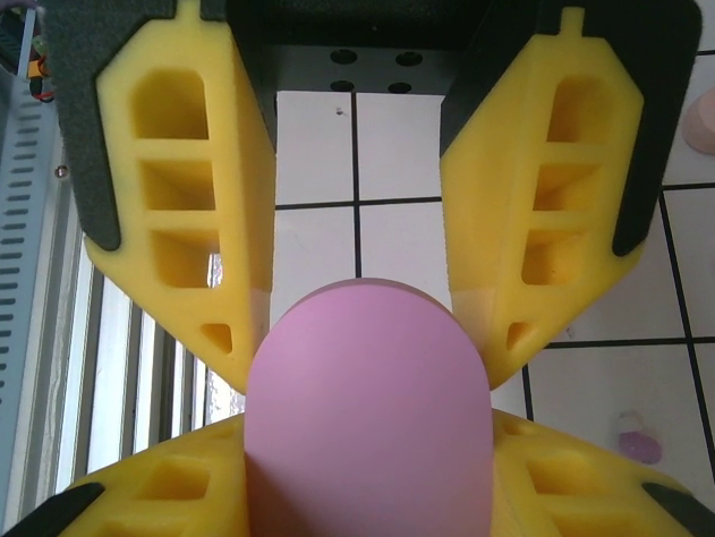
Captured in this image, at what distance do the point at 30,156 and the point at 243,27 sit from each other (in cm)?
34.6

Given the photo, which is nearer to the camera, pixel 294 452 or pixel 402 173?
pixel 294 452

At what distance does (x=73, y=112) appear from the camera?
0.06 metres

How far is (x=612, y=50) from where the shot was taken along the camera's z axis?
0.07 m

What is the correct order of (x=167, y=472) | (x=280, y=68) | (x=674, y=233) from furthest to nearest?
(x=674, y=233), (x=280, y=68), (x=167, y=472)

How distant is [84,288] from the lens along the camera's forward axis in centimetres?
30.5

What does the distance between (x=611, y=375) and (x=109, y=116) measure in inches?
11.40

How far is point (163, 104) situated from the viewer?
0.07m

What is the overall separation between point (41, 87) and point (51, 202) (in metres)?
0.09

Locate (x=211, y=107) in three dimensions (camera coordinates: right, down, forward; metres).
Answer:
(-0.021, -0.024, 0.066)

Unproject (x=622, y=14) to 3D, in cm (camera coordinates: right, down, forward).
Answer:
(3.8, -3.7, 6.4)

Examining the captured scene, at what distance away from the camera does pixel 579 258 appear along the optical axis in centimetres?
7.7

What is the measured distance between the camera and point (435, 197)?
30.2 centimetres

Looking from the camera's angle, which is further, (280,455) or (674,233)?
(674,233)

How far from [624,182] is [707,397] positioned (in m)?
0.26

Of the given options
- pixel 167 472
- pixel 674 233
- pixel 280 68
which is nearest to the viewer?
pixel 167 472

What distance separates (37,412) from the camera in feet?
0.94

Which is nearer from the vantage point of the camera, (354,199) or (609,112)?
(609,112)

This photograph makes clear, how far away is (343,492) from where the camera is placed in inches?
2.66

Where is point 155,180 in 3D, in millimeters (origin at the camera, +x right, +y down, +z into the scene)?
(-33, -14, 72)

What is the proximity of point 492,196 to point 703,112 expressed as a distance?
290mm

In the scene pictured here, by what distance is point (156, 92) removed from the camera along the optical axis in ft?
0.22

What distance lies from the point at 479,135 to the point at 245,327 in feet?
0.19
